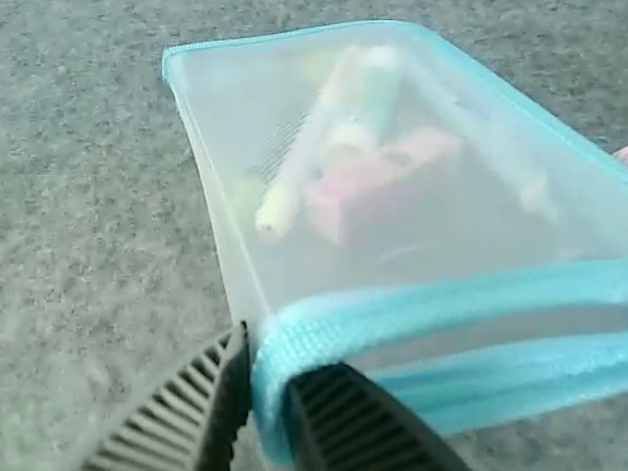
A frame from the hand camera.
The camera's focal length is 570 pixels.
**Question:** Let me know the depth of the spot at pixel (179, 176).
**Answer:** 24.8cm.

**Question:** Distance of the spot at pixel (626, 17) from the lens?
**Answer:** 27.6cm.

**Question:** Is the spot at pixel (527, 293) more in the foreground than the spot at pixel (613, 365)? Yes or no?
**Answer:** Yes.

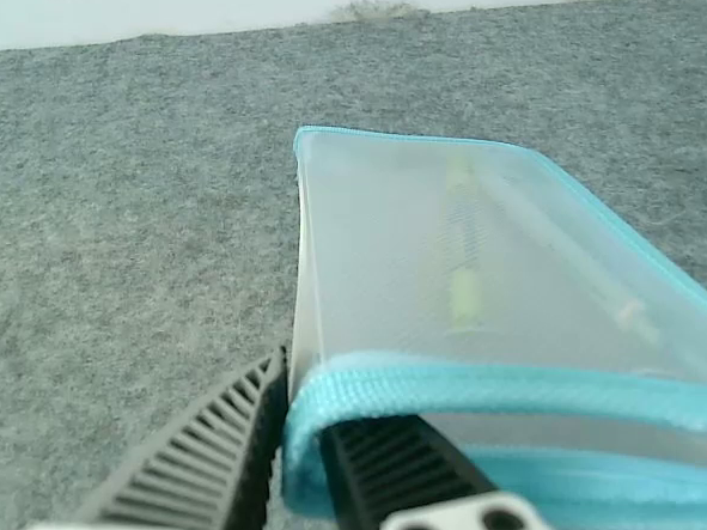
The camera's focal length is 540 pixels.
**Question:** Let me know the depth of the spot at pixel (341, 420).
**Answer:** 10.2cm.

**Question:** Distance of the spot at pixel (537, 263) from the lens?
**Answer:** 22.8cm.

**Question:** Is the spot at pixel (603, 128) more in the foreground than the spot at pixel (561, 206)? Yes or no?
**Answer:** No.

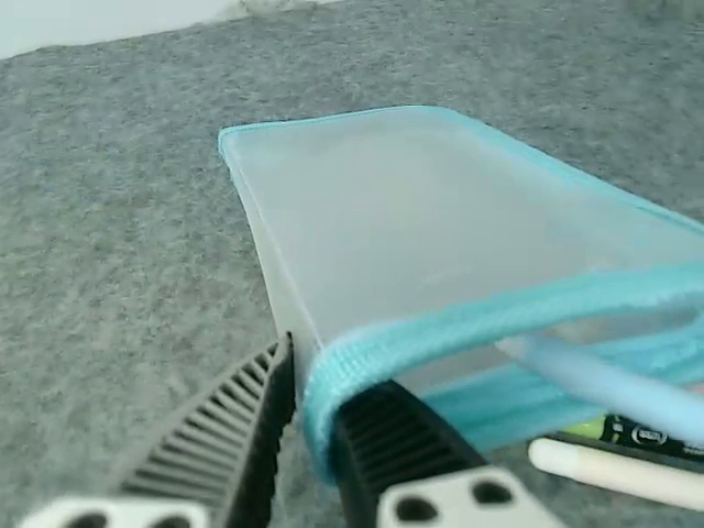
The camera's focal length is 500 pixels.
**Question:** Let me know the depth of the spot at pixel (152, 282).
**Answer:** 23.1cm.

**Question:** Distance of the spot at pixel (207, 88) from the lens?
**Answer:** 31.8cm.

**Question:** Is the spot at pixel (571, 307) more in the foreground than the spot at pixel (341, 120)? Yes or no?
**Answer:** Yes.

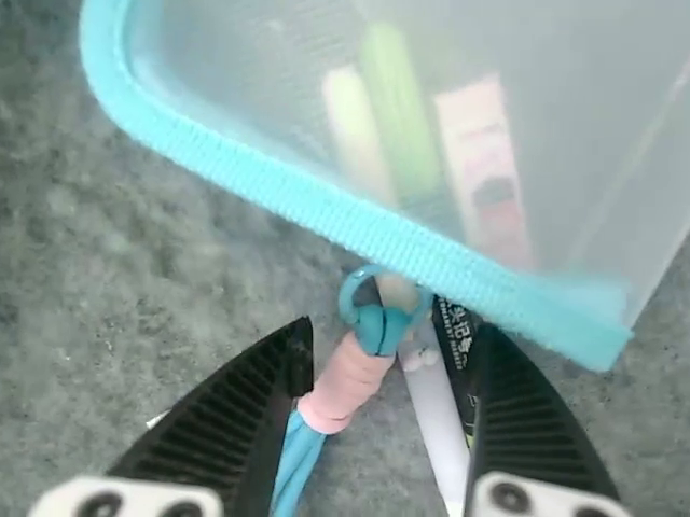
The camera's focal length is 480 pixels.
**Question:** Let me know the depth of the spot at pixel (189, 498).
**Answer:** 7.3cm.

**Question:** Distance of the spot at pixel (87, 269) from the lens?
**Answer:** 14.2cm.

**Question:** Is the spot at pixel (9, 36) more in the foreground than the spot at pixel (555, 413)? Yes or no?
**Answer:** No.

